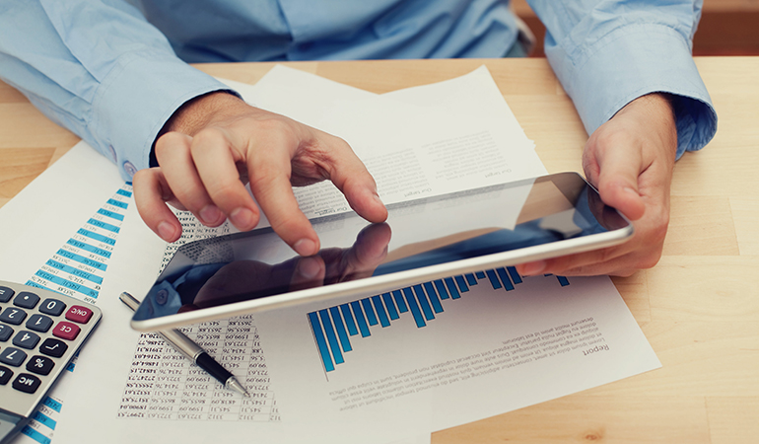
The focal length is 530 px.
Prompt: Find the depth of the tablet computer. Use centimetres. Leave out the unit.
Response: 25.4

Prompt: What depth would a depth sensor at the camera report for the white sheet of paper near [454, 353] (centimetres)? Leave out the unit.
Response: 27.9

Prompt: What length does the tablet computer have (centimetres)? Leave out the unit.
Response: 22.7

